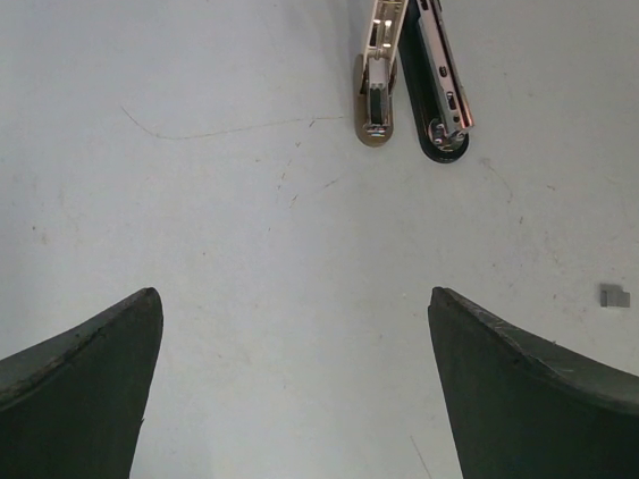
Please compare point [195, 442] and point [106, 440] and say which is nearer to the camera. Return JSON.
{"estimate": "point [106, 440]"}
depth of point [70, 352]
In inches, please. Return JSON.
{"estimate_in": 3.6}
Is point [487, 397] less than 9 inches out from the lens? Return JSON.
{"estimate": true}
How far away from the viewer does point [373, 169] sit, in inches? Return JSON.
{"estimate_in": 14.5}
